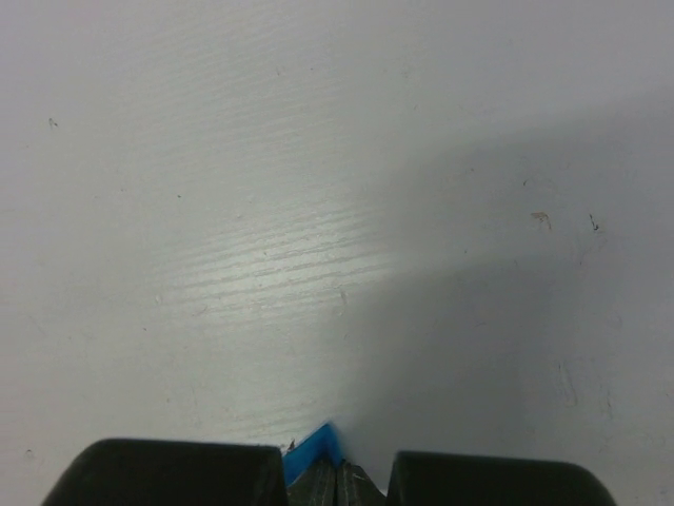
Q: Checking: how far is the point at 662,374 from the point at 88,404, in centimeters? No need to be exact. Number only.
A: 20
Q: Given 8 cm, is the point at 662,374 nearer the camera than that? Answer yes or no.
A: no
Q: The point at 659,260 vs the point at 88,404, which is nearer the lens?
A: point at 659,260
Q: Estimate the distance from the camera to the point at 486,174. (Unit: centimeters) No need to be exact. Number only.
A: 13
